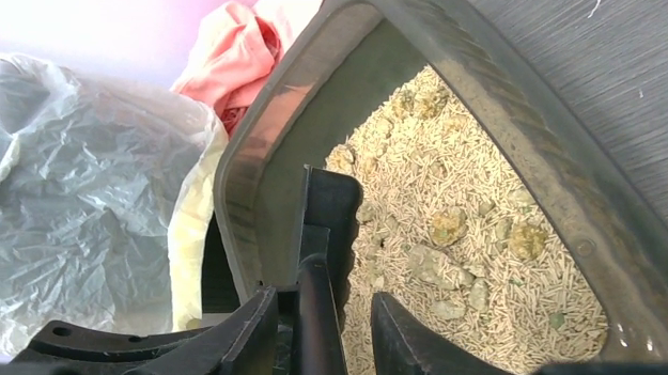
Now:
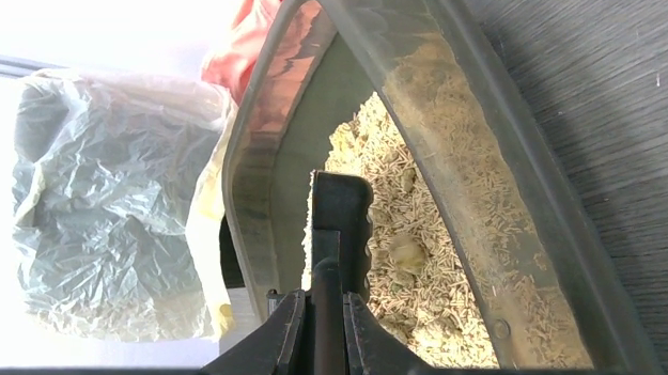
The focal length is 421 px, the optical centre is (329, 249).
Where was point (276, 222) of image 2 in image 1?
[260, 233]
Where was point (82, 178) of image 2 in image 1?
[63, 160]
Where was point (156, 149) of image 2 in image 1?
[144, 145]
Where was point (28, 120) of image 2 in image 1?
[6, 91]
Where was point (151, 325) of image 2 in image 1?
hidden
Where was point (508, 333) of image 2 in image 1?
[593, 249]
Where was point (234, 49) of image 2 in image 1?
[213, 76]
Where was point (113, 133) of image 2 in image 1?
[102, 120]
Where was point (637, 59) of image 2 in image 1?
[622, 79]
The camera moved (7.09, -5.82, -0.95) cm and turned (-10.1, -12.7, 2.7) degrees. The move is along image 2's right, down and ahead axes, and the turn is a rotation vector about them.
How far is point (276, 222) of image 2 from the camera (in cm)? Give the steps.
Match in image 1: (260, 233)
Lens distortion: small
With the camera's turn undone = (260, 233) rotated by (10.1, 12.7, -2.7) degrees = (351, 159)
Disparity in x = 351 − 276 = 75 px
Pixels from centre = 351 − 329 = 22 px
Depth = (focal length × move right − pixels from centre × move ahead) / disparity = (421 × 7.09 − 22 × (-0.95)) / 75 = (2984.89 − (-20.9)) / 75 = 3005.79 / 75 = 40.1 cm
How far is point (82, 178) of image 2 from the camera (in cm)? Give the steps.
Match in image 1: (63, 160)
Lens distortion: small
With the camera's turn undone = (63, 160) rotated by (10.1, 12.7, -2.7) degrees = (165, 103)
Disparity in x = 165 − 82 = 83 px
Pixels from centre = 165 − 329 = -164 px
Depth = (focal length × move right − pixels from centre × move ahead) / disparity = (421 × 7.09 − (-164) × (-0.95)) / 83 = (2984.89 − 155.8) / 83 = 2829.09 / 83 = 34.1 cm
